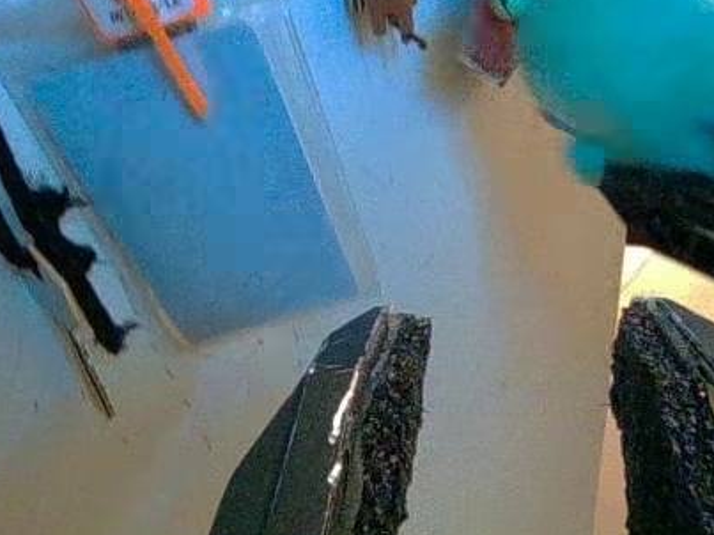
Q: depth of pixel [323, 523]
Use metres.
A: 0.070 metres
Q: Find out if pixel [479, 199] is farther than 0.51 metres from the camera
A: no
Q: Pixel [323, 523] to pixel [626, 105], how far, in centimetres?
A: 17.2 centimetres
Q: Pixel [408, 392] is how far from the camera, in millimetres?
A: 99 millimetres
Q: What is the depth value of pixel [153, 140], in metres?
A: 0.169 metres
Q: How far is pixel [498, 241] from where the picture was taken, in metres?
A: 0.337 metres
